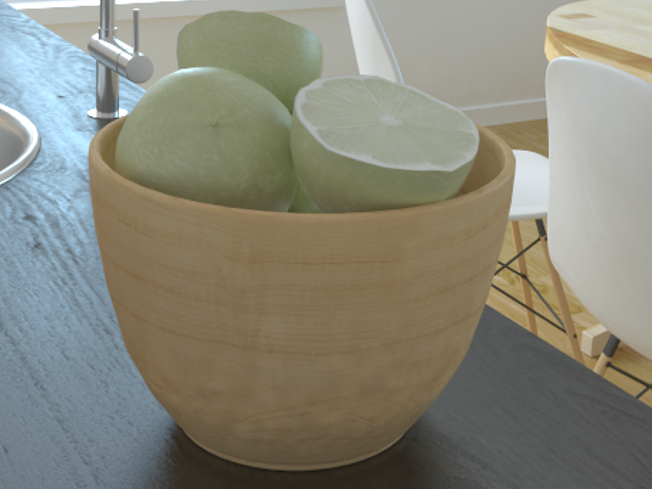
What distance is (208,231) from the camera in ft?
1.76

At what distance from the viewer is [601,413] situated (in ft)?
2.21

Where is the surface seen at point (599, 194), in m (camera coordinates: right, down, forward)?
(0.38, -0.07, 1.77)

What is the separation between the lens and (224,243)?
53 centimetres

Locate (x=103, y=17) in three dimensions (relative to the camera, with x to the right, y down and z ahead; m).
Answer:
(-0.20, -0.20, 1.13)

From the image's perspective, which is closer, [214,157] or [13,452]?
[214,157]

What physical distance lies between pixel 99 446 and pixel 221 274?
0.14 metres

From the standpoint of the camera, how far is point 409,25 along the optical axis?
14.3 ft

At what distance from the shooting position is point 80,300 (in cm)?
79

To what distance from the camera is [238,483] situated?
606 mm

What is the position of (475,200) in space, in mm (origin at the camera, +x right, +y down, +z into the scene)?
(65, -19, 558)

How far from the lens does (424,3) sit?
436 cm

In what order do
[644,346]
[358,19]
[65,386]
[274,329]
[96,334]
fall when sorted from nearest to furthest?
[274,329] → [65,386] → [96,334] → [644,346] → [358,19]

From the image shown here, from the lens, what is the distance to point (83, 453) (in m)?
0.63

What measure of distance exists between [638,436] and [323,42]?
3643 millimetres

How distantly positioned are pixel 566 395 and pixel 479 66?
3.97 meters

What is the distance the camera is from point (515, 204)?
8.15ft

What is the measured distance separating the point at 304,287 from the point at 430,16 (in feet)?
13.0

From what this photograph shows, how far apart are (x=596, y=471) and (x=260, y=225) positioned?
0.22m

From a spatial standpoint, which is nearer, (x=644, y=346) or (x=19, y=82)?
(x=19, y=82)

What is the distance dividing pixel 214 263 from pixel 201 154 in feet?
0.17

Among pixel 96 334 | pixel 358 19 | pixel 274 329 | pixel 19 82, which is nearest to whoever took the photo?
pixel 274 329
